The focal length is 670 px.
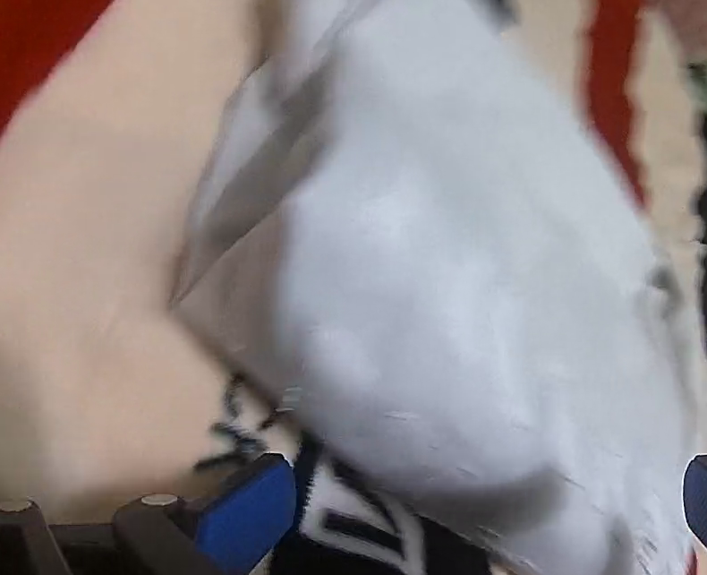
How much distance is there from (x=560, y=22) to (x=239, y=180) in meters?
0.391

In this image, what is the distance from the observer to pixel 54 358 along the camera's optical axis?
147mm

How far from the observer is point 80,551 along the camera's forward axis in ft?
0.293

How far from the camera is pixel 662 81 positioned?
0.612 metres

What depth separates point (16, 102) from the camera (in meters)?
0.158

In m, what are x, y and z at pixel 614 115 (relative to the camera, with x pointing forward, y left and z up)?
(0.511, -0.213, 0.146)

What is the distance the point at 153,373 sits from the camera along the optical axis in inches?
6.46

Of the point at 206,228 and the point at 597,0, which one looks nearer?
the point at 206,228

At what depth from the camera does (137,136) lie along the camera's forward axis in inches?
7.20

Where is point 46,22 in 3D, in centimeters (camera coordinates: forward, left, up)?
(16.8, 9.3, 7.5)

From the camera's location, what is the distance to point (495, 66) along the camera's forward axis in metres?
0.253

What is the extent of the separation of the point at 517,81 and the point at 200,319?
0.551ft

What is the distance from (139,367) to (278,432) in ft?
0.142

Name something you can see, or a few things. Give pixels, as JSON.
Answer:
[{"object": "folded white garment", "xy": [450, 253]}]

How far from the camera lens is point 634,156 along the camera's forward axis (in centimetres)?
51.1

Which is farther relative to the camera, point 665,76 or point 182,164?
point 665,76

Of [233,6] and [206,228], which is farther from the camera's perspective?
[233,6]

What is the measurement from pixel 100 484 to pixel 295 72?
13.6 centimetres
